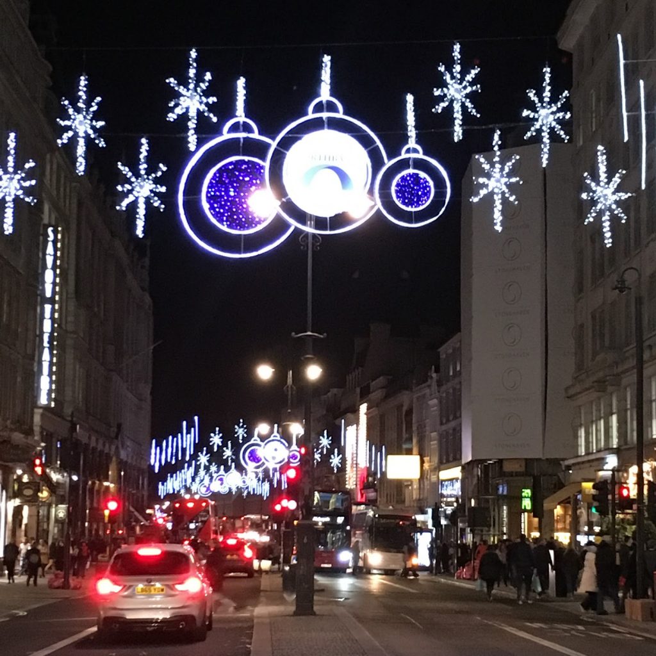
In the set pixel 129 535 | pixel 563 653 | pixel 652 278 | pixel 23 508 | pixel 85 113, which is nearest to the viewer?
pixel 563 653

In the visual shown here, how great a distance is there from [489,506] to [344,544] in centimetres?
1119

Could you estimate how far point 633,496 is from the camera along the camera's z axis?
37.7m

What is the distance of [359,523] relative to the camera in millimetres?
66875

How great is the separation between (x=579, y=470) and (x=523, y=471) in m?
14.2

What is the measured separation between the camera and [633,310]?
47.7m

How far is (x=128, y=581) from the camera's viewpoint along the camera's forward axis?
20438 millimetres

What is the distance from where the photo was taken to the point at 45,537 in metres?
63.9

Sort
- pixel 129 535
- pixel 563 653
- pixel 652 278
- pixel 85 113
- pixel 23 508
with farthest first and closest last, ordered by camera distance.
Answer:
pixel 129 535 > pixel 23 508 > pixel 652 278 > pixel 85 113 > pixel 563 653

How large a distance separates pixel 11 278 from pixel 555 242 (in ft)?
92.3

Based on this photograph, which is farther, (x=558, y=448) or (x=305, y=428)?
(x=558, y=448)

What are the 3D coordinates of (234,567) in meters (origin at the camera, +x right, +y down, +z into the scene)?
(-3.66, 9.35, 50.81)

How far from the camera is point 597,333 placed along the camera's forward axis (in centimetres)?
5350

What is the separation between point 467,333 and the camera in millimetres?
71188

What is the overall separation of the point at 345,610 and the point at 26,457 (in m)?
25.6

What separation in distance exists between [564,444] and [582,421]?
11242mm

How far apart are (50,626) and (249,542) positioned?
30.6m

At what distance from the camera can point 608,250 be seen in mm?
52250

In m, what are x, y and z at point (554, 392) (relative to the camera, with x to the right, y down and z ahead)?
(11.63, 3.31, 66.94)

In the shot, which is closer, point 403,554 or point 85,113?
point 85,113

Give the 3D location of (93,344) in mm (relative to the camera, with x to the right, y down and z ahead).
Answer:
(-14033, 979, 78125)

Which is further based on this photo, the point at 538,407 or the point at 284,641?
the point at 538,407

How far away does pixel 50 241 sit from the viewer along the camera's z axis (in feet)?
190
